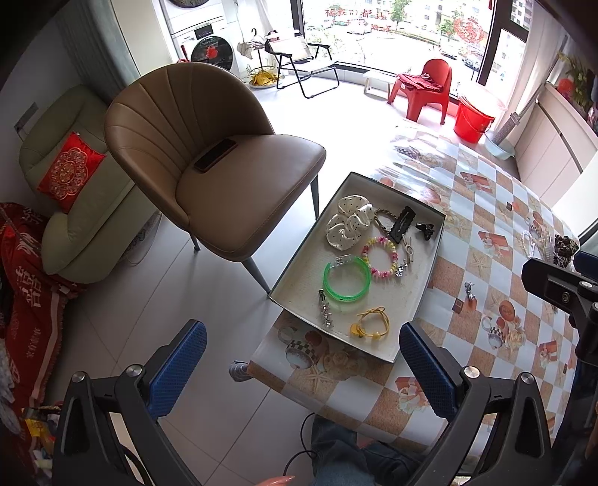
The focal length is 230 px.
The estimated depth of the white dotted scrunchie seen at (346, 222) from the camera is thirty-seven centimetres.
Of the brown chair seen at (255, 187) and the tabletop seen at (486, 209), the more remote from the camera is the brown chair.
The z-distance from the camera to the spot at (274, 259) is one hundred three centimetres.
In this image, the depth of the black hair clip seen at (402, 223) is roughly forty centimetres.
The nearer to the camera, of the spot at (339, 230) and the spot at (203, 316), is the spot at (339, 230).
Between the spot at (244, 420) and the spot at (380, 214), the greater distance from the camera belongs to the spot at (244, 420).
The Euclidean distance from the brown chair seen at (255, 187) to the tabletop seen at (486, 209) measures sixty-two centimetres.
